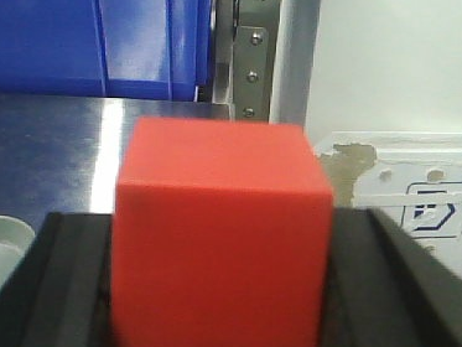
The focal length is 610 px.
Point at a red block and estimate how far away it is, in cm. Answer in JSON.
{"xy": [222, 217], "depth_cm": 9.2}
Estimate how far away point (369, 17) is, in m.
0.75
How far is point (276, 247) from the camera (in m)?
0.09
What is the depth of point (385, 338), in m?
0.08
